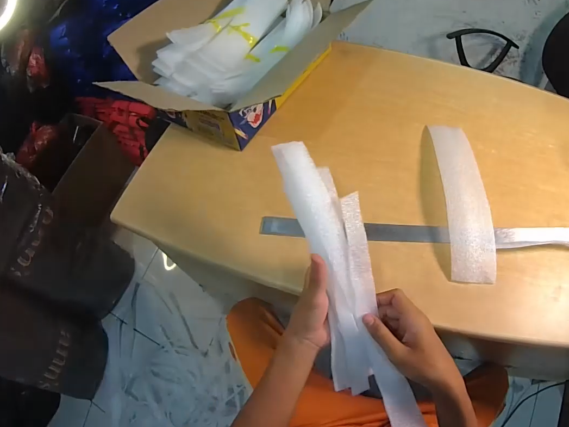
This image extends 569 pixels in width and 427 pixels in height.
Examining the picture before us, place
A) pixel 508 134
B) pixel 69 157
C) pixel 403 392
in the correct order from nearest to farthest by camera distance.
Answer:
pixel 403 392, pixel 508 134, pixel 69 157

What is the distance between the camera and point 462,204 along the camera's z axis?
1.426ft

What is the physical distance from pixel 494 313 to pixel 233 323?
0.53 m

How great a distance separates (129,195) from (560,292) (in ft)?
2.41

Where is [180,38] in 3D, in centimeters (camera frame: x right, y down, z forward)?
(-19.9, -30.4, 52.3)

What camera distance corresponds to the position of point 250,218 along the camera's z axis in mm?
512

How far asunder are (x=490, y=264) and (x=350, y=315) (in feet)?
0.71

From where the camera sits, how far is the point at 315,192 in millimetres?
350

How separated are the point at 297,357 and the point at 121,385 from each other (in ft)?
3.86

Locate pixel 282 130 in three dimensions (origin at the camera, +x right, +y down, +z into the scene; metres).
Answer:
(-0.006, -0.151, 0.601)

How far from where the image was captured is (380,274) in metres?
0.43

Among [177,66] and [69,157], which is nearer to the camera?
[177,66]

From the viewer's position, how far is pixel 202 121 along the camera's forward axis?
57.1cm

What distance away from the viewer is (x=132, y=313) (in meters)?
1.31

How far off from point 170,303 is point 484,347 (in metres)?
1.17

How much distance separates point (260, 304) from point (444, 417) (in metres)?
0.48

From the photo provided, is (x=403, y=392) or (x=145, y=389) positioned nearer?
(x=403, y=392)

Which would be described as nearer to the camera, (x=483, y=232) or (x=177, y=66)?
(x=483, y=232)

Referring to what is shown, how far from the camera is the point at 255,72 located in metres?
0.59

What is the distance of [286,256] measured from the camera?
473 mm

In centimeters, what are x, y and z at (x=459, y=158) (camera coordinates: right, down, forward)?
(27.8, -8.6, 47.9)

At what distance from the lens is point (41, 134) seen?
1.25 metres

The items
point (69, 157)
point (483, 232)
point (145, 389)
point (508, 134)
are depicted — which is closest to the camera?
point (483, 232)
